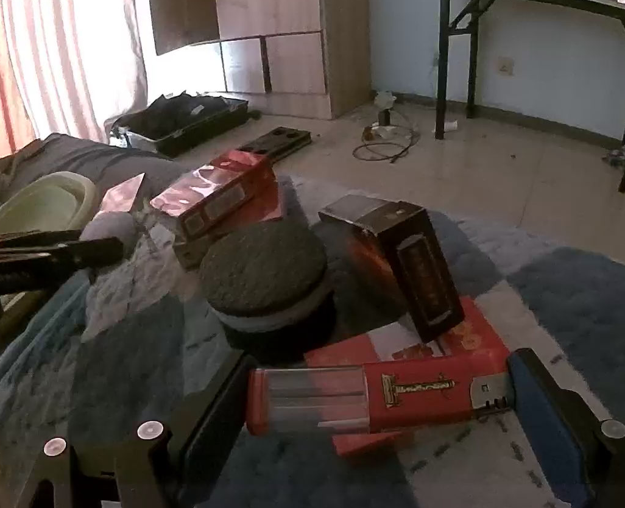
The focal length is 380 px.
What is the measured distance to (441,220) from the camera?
28.6cm

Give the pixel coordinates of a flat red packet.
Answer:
(425, 354)

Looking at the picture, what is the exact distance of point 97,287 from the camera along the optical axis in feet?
0.985

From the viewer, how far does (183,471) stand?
0.219ft

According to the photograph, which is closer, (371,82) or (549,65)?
(549,65)

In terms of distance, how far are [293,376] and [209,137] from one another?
1.952m

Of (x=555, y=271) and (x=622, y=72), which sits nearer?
(x=555, y=271)

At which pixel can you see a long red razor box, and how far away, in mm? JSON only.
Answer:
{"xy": [382, 400], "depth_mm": 98}

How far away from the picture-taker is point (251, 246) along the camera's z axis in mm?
219

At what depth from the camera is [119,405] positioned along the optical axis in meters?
0.211

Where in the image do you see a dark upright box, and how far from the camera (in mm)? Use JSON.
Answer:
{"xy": [407, 263], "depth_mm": 156}

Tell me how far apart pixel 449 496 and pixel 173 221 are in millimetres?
258

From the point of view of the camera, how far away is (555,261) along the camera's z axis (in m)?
0.228

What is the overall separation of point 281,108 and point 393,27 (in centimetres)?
76.1

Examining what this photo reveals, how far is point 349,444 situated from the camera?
5.90 inches

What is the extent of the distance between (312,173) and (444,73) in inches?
27.85

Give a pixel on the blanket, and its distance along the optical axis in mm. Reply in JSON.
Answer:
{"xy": [620, 324], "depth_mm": 174}

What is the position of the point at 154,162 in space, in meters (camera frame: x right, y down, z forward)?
(-0.224, -0.126, 0.493)

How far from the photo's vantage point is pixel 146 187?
40.9cm

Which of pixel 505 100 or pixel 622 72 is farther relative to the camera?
pixel 505 100

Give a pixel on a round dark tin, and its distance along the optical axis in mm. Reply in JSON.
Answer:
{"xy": [267, 284], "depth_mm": 195}

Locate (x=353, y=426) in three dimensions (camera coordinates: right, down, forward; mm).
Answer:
(10, 46, 95)
